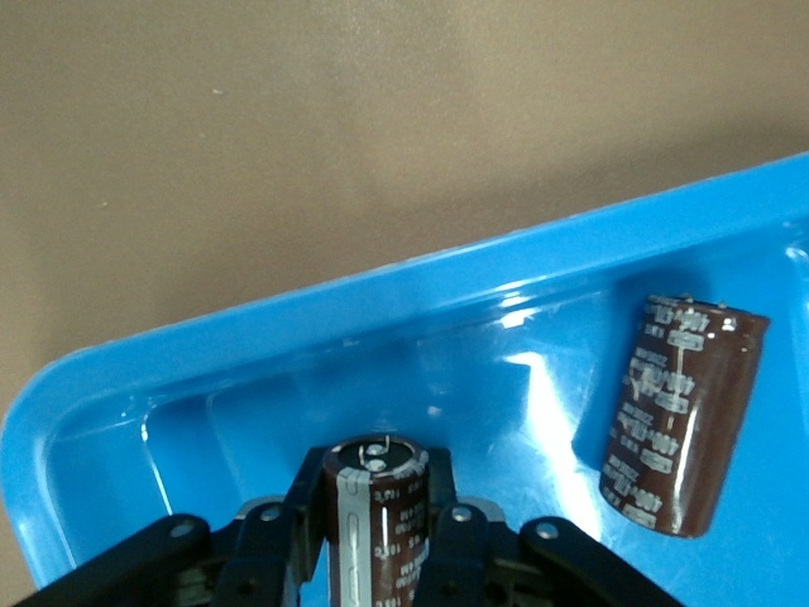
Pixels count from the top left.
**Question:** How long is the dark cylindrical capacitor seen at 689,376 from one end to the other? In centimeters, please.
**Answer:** 6.1

